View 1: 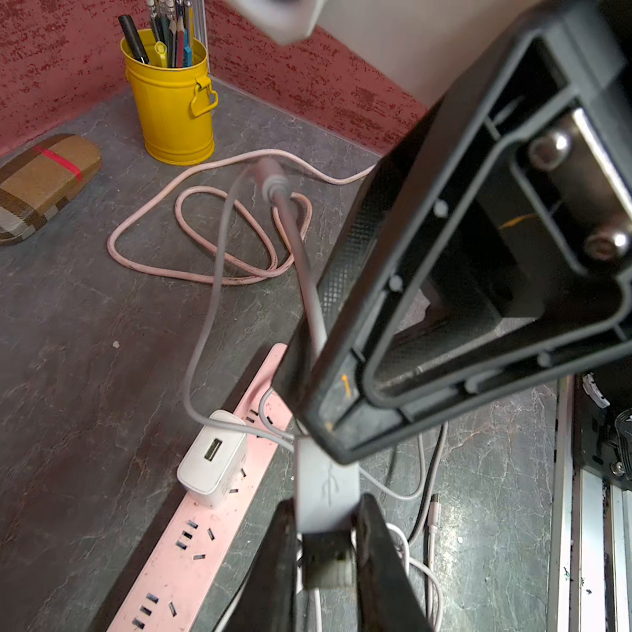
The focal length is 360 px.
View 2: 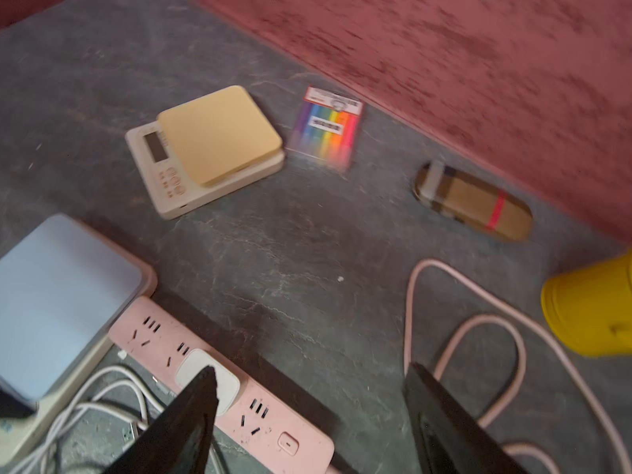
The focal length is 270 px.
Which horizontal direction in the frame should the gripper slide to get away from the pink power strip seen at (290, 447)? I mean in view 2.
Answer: right
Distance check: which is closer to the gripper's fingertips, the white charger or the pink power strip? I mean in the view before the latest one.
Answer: the white charger
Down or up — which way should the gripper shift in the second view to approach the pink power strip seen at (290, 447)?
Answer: down
